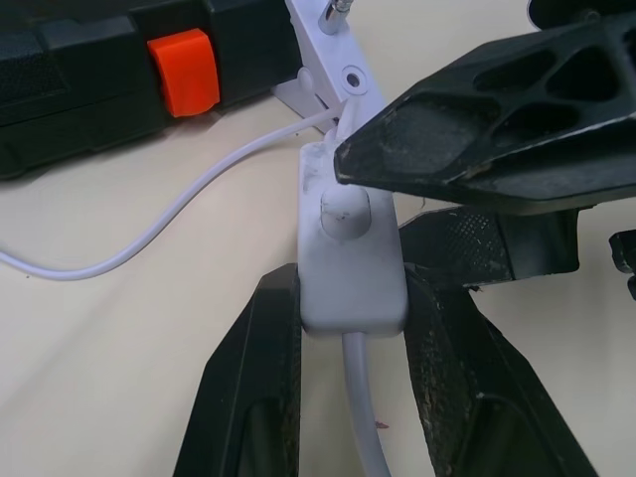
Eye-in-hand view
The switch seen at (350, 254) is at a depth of eighty-seven millimetres.
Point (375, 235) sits eighty-eight millimetres from the camera.
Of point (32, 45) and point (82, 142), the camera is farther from point (82, 142).
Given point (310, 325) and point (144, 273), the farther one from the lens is point (144, 273).
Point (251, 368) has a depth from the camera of sixty-three millimetres.
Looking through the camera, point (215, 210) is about one hundred eighty-three millimetres away.
